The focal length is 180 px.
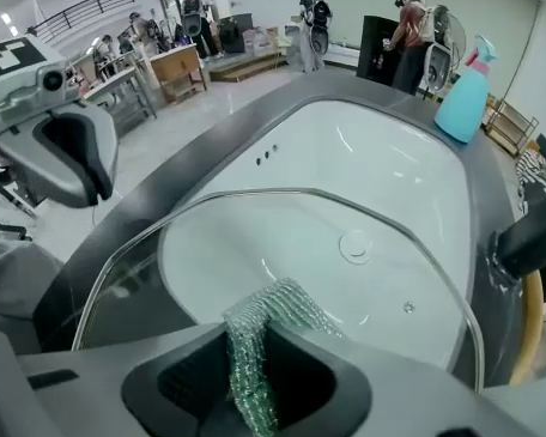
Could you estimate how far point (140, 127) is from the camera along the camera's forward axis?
2012mm

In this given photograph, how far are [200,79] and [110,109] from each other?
4.771 feet

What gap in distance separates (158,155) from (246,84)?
1.891m

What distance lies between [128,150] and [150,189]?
91.51 inches

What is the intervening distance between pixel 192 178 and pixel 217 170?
3.3 centimetres

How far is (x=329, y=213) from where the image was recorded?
12.91 inches

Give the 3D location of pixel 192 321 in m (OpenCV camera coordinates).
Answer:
(-0.062, 0.080, 0.118)

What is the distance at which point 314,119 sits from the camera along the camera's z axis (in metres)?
0.331

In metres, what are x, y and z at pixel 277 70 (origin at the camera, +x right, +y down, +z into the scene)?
(0.133, -2.799, 2.917)

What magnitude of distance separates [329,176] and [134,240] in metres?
0.336

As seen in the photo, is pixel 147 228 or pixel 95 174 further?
pixel 147 228

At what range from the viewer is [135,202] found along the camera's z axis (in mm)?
185

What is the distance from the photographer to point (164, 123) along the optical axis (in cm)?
198.8

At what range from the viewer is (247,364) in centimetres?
8.0

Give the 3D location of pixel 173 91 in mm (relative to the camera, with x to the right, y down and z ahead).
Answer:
(-1439, -1945, 2181)

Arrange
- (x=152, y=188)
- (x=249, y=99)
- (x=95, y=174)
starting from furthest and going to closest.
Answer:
(x=249, y=99)
(x=152, y=188)
(x=95, y=174)

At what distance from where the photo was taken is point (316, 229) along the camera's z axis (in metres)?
0.315

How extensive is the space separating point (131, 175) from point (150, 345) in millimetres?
2018

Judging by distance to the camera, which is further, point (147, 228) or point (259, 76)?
point (259, 76)

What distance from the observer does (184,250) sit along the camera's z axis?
0.170m

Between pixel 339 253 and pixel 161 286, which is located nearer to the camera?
pixel 161 286

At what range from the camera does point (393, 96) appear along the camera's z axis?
0.341m

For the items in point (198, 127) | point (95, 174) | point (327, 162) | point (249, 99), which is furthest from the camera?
point (249, 99)
